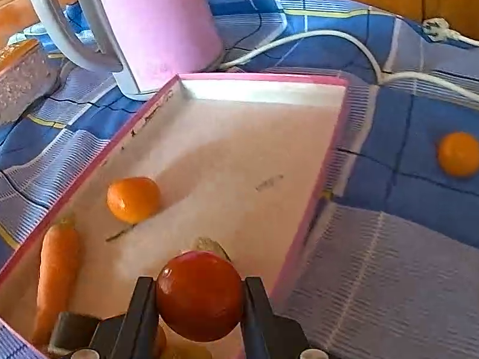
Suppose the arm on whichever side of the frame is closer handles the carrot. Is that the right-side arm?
no
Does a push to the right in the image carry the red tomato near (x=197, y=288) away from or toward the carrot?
away from
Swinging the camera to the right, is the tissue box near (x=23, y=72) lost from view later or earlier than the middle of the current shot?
earlier
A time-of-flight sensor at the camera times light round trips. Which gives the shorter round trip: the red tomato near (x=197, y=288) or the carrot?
the red tomato
